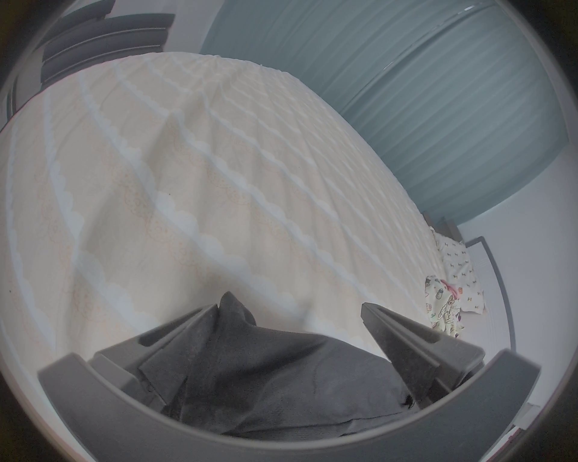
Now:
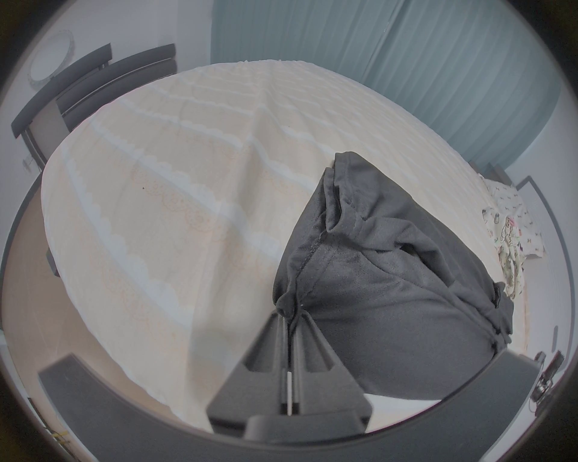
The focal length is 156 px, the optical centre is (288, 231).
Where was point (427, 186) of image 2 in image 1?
[365, 283]
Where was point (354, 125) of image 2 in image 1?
[294, 184]
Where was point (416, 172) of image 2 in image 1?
[357, 263]
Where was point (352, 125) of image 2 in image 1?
[289, 185]
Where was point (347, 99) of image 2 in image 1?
[309, 134]
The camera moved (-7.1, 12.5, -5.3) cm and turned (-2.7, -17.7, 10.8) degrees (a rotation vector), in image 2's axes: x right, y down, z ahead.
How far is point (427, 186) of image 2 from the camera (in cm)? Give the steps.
In image 1: (365, 283)
Lens distortion: too large to triangulate
Depth ≈ 22.4 cm
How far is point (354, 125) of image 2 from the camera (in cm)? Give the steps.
In image 1: (294, 184)
Lens distortion: too large to triangulate
Depth ≈ 25.5 cm
